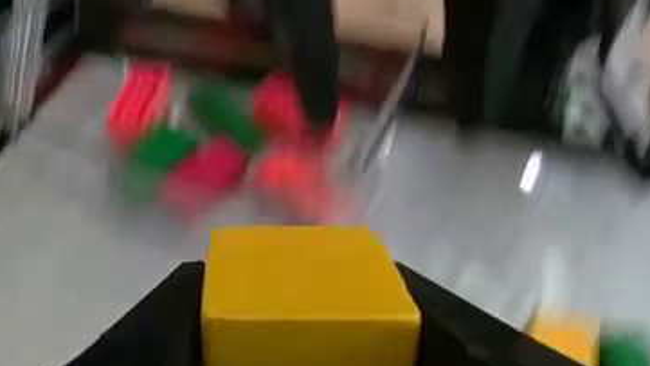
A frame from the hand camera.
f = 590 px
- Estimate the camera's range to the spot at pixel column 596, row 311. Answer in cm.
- Roughly 36 cm
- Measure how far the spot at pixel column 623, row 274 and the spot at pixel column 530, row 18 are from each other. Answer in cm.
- Roughly 29 cm
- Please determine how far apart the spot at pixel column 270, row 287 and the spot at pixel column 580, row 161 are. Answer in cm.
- Roughly 40 cm
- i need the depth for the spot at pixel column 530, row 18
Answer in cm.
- Roughly 14 cm
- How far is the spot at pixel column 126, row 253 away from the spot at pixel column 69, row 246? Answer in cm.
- Roughly 4 cm
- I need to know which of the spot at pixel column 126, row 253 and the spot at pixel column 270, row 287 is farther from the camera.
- The spot at pixel column 126, row 253
